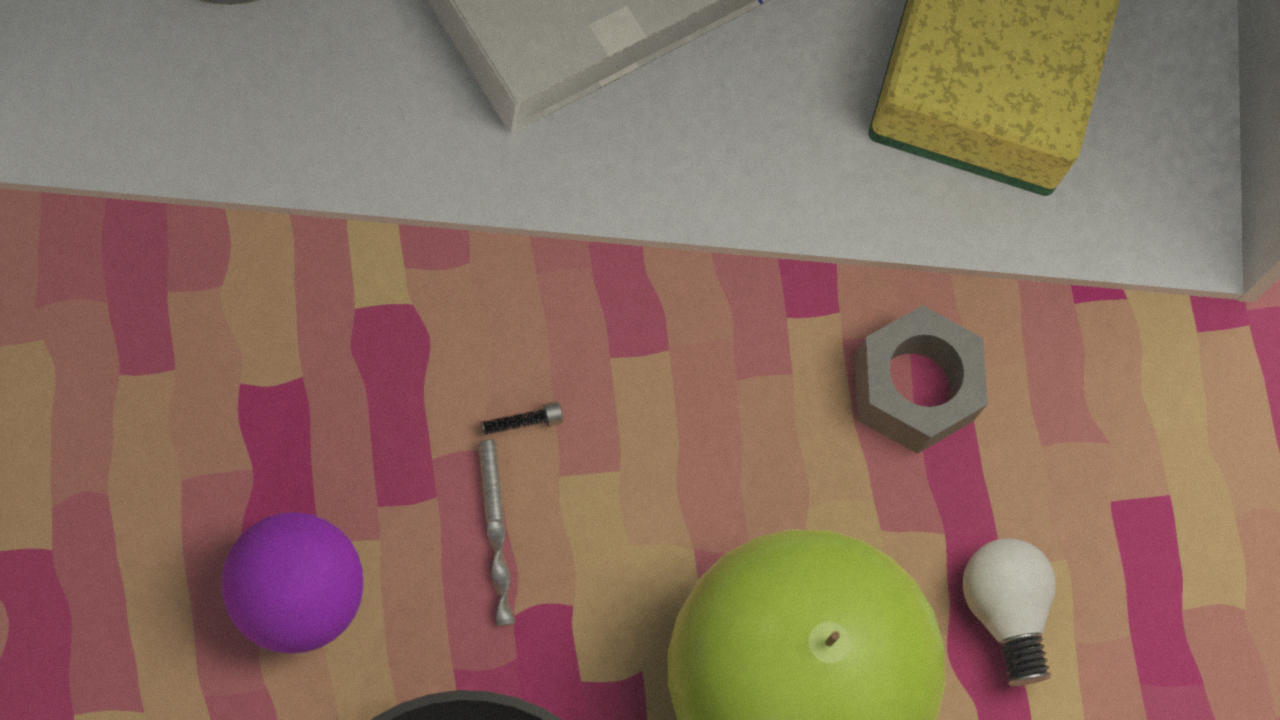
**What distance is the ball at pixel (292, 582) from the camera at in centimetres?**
75.3 cm

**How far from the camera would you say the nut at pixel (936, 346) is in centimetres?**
83.0 cm

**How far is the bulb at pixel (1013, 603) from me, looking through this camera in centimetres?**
79.2 cm

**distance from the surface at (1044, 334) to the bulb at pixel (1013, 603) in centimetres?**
10.3 cm

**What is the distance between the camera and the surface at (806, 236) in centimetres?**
84.4 cm

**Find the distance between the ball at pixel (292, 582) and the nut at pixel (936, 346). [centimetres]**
22.5 cm

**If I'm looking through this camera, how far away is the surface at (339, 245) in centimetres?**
83.1 cm

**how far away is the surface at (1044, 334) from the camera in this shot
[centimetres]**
84.9 cm

